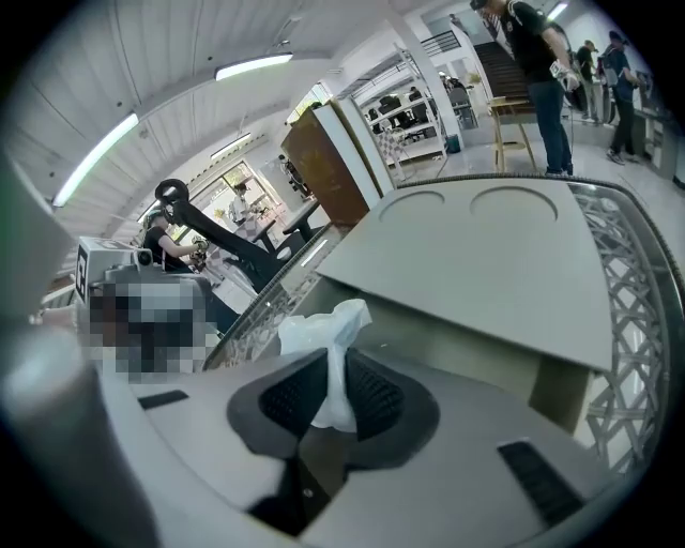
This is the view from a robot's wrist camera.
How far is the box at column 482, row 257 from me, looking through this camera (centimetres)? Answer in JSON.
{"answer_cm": 8.7}
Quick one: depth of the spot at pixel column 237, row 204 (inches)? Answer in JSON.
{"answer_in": 114.1}
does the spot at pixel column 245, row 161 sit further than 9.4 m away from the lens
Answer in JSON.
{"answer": false}
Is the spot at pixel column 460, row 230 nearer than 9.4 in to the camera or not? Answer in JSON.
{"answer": true}
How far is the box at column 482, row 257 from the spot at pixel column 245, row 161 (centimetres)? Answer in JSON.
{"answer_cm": 605.7}
